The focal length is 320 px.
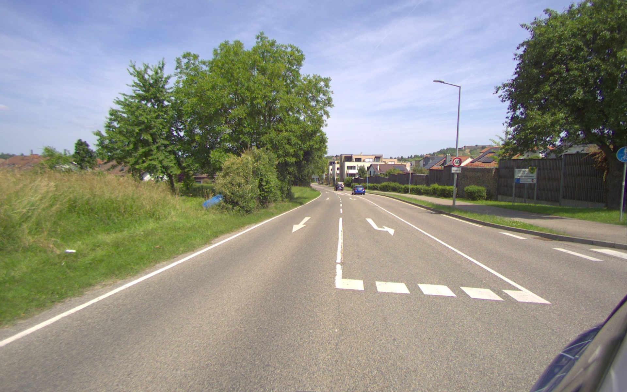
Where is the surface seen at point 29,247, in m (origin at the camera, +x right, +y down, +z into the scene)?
(-4.72, 0.90, 5.48)

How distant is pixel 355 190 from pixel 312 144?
30.1m

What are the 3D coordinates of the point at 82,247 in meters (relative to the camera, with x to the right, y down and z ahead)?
(-4.28, 1.00, 6.12)

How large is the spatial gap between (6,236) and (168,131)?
20984mm

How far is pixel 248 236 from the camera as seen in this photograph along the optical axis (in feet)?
30.6

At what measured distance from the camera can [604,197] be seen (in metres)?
20.2

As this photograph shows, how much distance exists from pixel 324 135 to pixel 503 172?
16.7 meters

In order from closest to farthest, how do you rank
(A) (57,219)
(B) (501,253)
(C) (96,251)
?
(C) (96,251) < (A) (57,219) < (B) (501,253)

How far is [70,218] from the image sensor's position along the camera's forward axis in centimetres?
668

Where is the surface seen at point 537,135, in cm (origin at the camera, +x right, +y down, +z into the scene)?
(1006, -243, 1432)

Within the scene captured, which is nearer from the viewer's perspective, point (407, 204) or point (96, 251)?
point (96, 251)

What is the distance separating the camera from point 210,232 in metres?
8.94

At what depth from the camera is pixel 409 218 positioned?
15.2 m

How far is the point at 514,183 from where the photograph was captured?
88.5 feet

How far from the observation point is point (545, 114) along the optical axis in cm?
1432

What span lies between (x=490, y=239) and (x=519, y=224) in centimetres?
355

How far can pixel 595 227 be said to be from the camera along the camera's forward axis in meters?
11.5

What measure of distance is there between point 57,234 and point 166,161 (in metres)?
15.5

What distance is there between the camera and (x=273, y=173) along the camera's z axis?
20.1m

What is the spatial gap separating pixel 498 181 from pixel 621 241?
71.5 feet

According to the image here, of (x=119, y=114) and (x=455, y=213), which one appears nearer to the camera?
(x=455, y=213)

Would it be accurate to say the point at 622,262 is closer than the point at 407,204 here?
Yes

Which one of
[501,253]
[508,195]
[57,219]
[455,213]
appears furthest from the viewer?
[508,195]
